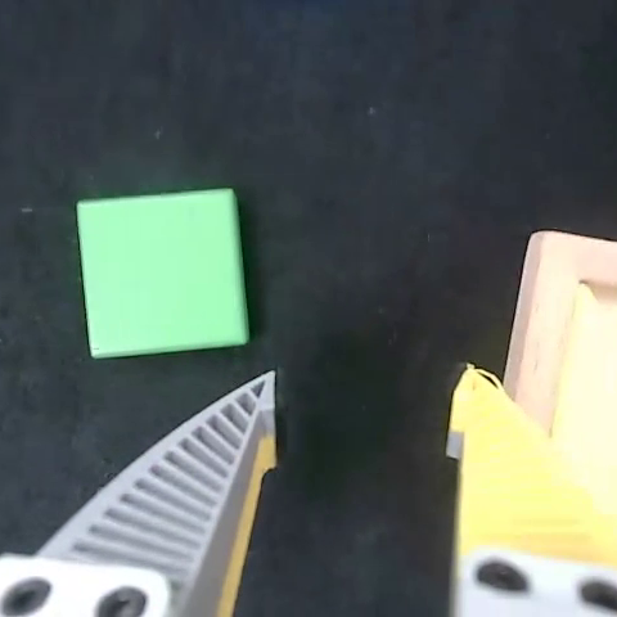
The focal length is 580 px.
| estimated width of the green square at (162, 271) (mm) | 35 |
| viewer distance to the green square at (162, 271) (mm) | 131 |
